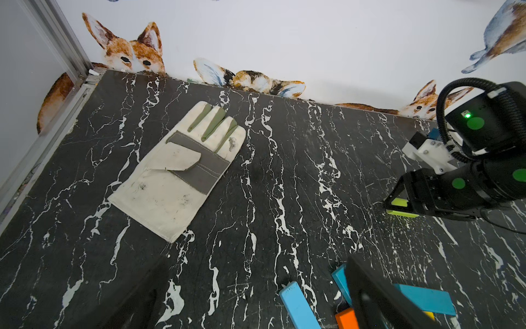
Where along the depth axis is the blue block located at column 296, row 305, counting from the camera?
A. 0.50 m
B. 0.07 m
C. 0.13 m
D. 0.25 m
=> D. 0.25 m
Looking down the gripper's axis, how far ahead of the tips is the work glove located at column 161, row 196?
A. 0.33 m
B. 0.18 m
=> B. 0.18 m
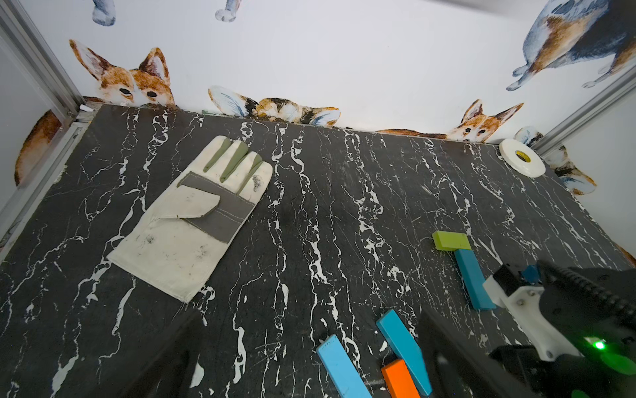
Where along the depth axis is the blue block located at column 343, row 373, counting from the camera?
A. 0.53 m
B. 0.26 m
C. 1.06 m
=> B. 0.26 m
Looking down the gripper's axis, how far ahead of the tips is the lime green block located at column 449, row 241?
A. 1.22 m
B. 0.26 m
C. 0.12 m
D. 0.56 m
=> B. 0.26 m
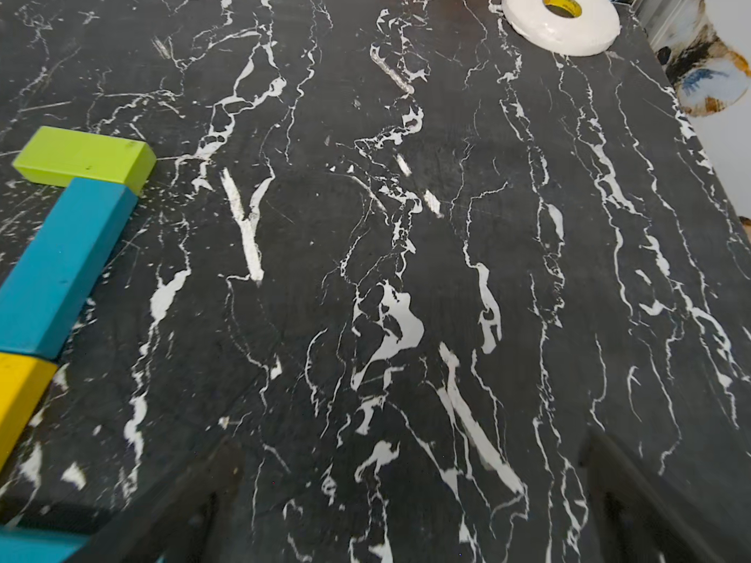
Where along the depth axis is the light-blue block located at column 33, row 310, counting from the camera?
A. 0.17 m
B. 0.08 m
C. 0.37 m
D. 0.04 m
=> A. 0.17 m
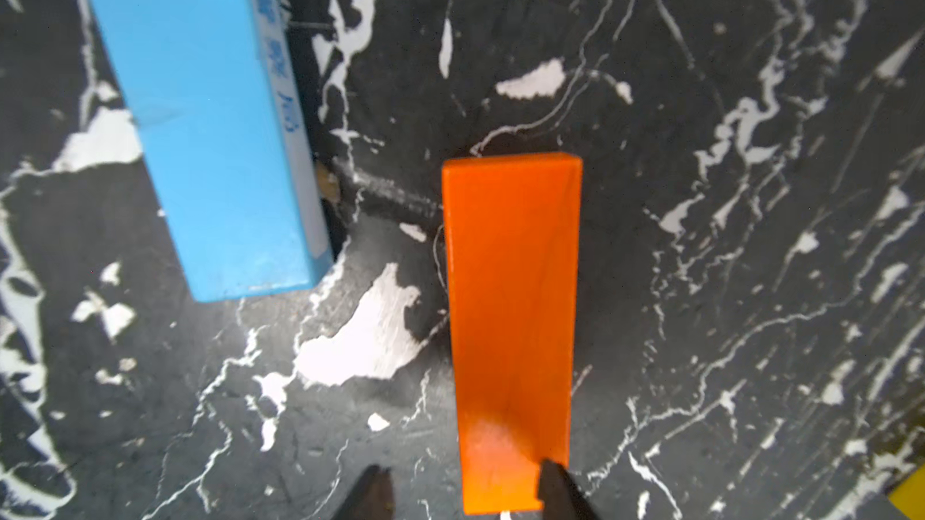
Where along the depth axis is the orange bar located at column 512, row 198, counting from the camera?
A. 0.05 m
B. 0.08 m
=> B. 0.08 m
